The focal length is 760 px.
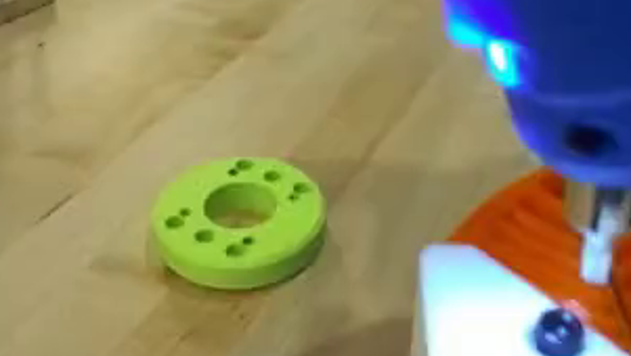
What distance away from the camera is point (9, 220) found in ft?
1.401

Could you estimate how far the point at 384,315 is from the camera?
14.62 inches

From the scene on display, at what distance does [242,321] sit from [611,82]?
11.98 inches

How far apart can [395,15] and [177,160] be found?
0.249 m

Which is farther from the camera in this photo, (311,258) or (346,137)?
(346,137)

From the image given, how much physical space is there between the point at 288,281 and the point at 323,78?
0.655 feet

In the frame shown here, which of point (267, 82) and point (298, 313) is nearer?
point (298, 313)

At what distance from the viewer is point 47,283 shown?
0.390 meters

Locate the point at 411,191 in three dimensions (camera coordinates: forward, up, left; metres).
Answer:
(0.445, -0.008, -0.057)

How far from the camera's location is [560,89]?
88mm

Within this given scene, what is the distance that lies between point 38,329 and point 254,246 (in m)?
0.104

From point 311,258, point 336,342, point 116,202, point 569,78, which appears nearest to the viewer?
point 569,78

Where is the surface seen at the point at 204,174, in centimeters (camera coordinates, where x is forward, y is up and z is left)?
(42.5, 0.2, 6.0)

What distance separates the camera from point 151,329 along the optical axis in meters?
0.366

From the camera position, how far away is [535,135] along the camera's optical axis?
0.327 ft

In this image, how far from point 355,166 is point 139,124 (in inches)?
5.62

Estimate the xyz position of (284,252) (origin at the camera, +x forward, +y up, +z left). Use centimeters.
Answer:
(37.9, -3.6, 1.5)

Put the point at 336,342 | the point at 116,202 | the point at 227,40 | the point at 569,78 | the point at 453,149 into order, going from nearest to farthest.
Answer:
the point at 569,78, the point at 336,342, the point at 116,202, the point at 453,149, the point at 227,40

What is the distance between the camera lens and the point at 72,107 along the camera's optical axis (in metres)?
0.514

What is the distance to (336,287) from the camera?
0.385 metres

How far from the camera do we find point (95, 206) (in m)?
0.436

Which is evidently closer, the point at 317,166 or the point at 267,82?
the point at 317,166

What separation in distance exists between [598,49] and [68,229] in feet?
1.243
